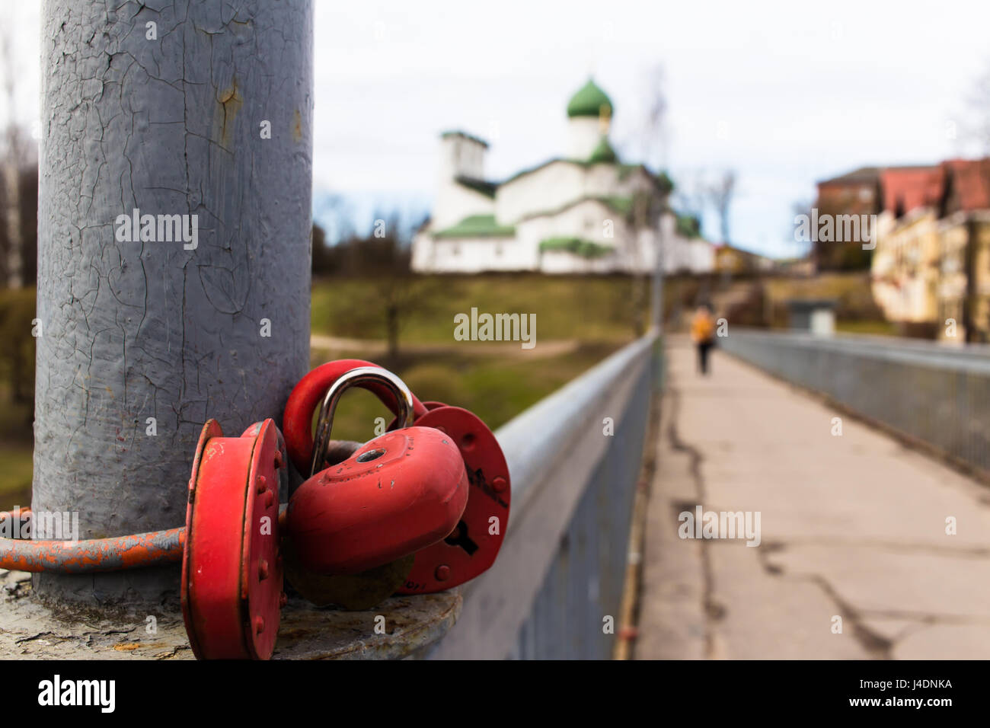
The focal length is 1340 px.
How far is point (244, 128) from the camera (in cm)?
40.4
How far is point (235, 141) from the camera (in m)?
0.40
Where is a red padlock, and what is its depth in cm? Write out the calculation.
Position in the image: (233, 546)
Edges: (228, 659), (237, 439)
Size in pixels = sqrt((237 - 228)^2 + (659 - 439)^2) = 220 px
True size ≈ 6.2 cm
Depth = focal length * true size / size in pixels = 1340 * 6.2 / 220 = 37.8 cm
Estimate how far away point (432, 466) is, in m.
0.39
